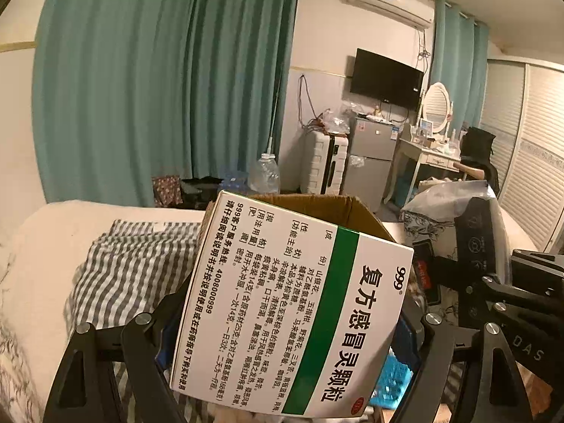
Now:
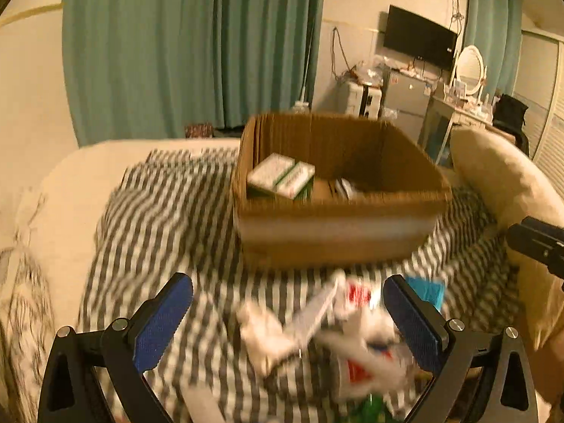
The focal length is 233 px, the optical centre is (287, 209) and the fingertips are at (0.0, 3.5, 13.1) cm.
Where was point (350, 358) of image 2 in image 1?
out of view
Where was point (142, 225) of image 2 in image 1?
[109, 316]
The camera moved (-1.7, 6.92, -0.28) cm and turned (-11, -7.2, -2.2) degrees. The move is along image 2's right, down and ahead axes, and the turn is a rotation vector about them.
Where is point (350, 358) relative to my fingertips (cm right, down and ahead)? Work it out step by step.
In image 1: out of view, so can't triangulate
Depth by eye ≈ 19.3 cm
Right of the camera ≈ 6.3 cm
Down from the camera ≈ 15.0 cm
Offset = (right, down, depth) − fingertips = (6.3, 15.0, 19.3) − (0.0, 3.5, 13.1) = (6.3, 11.5, 6.2) cm
Between the fingers? no
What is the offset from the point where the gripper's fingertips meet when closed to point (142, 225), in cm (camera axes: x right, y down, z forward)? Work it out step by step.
In image 1: (109, 316)
Lens distortion: too large to triangulate
Depth by eye ≈ 28.2 cm
Right of the camera ≈ -20.6 cm
Down from the camera ≈ 2.4 cm
Offset = (right, down, depth) − fingertips = (-20.6, 2.4, 28.2) − (0.0, 3.5, 13.1) = (-20.6, -1.1, 15.1) cm
Between the fingers? no
